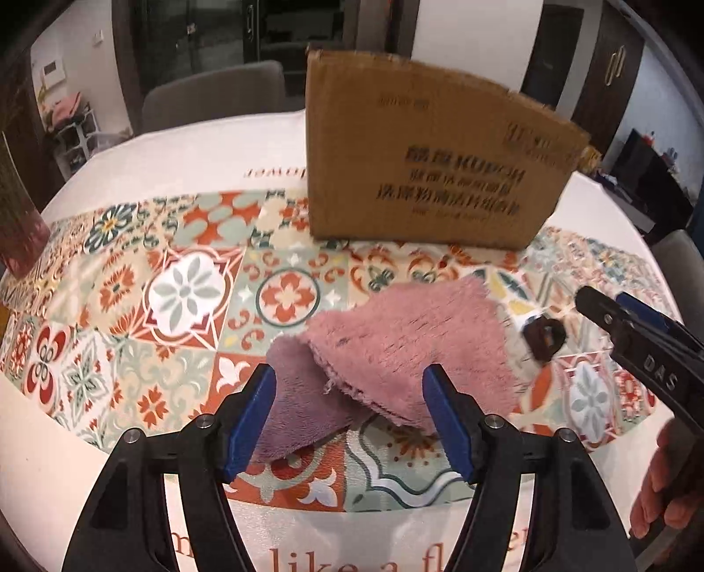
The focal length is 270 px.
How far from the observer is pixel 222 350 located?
17.4cm

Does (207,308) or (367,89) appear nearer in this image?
(367,89)

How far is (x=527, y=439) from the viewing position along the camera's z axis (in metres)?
0.067

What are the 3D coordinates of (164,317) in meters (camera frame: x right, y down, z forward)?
(-0.150, 0.014, 0.183)

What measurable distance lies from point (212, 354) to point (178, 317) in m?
0.048

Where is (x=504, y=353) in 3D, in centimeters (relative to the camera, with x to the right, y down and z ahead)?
(10.2, 3.5, 15.4)

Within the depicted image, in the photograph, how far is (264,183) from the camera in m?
0.285

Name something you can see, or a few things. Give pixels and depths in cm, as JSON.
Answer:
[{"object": "pink cloth", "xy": [410, 348], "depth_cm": 16.7}]

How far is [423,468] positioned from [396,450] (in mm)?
22

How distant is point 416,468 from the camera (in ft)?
0.460

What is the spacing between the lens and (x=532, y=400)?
0.539 ft

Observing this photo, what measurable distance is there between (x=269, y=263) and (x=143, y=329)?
12.4 cm

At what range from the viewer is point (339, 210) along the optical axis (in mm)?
203

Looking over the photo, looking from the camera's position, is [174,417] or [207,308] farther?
[207,308]

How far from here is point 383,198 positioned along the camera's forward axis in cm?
19.5

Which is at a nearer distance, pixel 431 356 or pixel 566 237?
pixel 431 356

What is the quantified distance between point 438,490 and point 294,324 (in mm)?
151

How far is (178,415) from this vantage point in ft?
0.474
